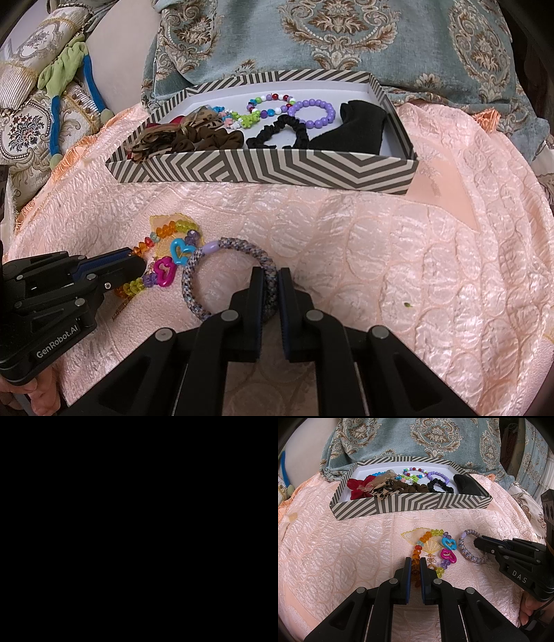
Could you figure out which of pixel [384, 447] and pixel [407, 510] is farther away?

Pixel [384, 447]

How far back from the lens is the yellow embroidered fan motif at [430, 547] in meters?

~0.137 metres

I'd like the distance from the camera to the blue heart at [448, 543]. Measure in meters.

~0.138 metres

